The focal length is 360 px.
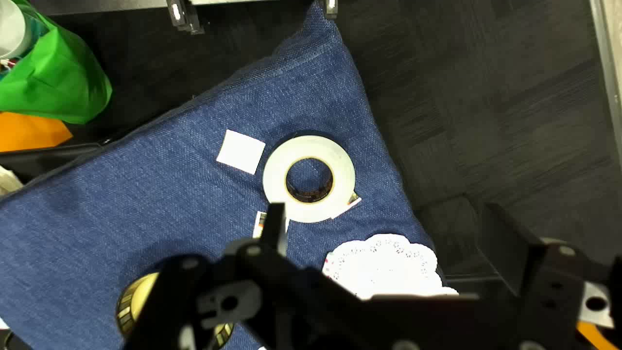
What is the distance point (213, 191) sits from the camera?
0.600 metres

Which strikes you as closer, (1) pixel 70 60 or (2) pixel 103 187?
(2) pixel 103 187

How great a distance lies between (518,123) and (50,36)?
155.9cm

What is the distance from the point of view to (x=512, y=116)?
1425mm

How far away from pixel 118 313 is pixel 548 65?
1.595 m

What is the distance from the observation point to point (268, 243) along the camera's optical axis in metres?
0.124

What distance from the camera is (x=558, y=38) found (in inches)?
52.97

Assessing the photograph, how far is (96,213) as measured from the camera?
595mm

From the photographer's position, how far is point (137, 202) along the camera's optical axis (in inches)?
23.40

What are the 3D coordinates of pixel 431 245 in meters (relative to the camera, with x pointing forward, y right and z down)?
(0.697, 0.228, 0.135)

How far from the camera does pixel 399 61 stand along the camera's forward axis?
1309 mm

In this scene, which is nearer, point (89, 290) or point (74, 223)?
point (74, 223)

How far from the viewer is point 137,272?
64.1 centimetres

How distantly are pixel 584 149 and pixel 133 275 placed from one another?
1.722 metres

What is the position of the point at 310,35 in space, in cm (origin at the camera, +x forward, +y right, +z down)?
(54.5, -0.6, -21.5)

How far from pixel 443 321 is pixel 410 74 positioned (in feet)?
4.433

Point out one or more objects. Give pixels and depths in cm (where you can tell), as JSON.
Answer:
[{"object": "white doily", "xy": [388, 264], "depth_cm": 69.4}, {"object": "bowl", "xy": [138, 292]}]

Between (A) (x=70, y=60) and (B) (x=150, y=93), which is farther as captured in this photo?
(B) (x=150, y=93)
